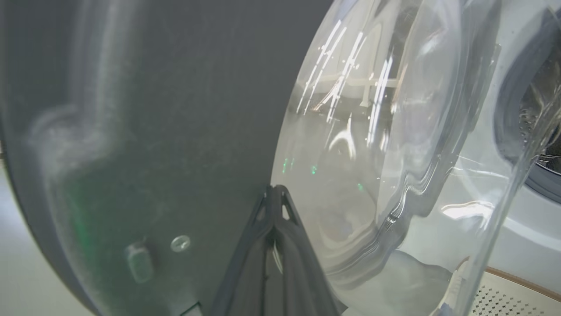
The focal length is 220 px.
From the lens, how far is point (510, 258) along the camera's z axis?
0.378m

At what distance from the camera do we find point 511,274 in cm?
37.9

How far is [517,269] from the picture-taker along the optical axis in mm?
374
